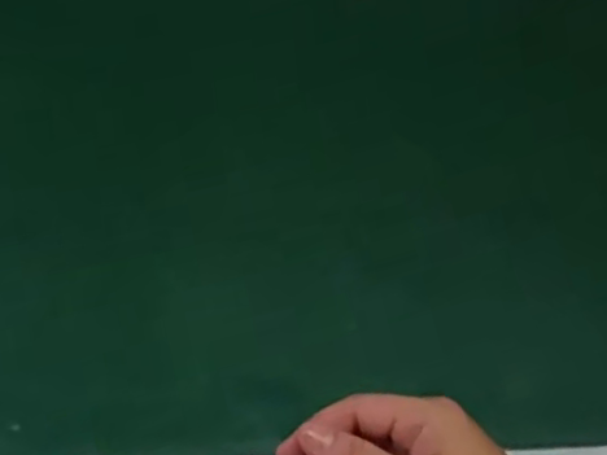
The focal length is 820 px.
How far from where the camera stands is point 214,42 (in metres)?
0.673

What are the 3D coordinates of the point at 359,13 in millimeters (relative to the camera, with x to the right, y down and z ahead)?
(47, -184, 697)

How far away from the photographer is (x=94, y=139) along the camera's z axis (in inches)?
24.39

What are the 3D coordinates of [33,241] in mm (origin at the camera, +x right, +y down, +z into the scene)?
(-195, 10, 575)

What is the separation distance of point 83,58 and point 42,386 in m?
0.282

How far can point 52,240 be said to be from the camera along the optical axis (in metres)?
0.579

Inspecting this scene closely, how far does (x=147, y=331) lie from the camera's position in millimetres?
536

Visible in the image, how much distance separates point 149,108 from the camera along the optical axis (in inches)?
25.11

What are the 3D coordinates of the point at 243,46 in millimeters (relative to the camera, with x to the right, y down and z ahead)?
(-52, -153, 679)

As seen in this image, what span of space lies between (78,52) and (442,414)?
43.8cm

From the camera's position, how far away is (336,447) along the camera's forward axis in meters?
0.376

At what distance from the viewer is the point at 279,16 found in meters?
0.691

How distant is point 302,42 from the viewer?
0.690 metres

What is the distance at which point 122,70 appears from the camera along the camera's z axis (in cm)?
64.9
